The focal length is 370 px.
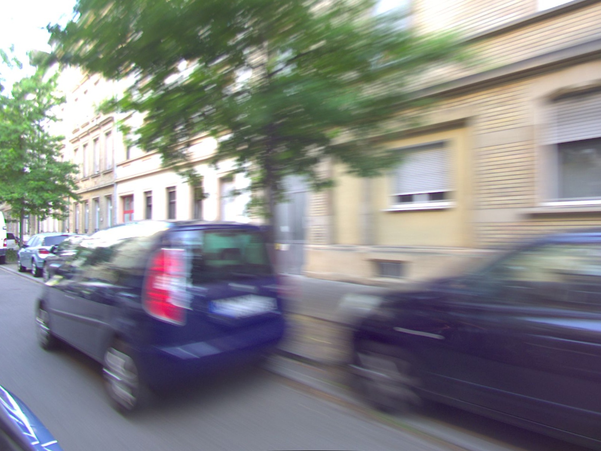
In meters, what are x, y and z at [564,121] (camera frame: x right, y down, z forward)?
(4.67, -1.79, 6.43)

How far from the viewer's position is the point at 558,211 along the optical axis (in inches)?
246

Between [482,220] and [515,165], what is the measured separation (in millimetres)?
1151

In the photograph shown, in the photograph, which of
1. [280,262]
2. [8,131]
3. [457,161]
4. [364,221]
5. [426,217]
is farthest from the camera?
[8,131]

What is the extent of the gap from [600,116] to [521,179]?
4.92ft

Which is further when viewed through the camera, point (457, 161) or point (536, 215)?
point (457, 161)

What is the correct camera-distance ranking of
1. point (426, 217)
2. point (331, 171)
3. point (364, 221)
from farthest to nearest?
point (331, 171) > point (364, 221) > point (426, 217)

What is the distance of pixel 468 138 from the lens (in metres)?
7.60

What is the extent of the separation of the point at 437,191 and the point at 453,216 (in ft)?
2.42

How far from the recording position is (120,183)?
20612 millimetres

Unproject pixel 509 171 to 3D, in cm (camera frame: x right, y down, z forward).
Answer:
(393, -99, 688)

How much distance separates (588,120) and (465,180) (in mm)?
2249

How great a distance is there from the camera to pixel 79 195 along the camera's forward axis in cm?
2568

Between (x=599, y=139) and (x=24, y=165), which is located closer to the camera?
(x=599, y=139)

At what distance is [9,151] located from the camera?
62.2 ft

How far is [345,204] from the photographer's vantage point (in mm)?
9863

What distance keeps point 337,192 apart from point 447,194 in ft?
9.70

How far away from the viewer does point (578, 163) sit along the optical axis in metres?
6.50

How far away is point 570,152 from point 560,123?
0.55m

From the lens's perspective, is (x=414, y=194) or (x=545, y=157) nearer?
(x=545, y=157)

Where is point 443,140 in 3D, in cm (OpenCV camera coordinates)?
(311, -179, 800)

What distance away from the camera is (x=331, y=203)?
10097 millimetres

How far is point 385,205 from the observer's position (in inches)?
354
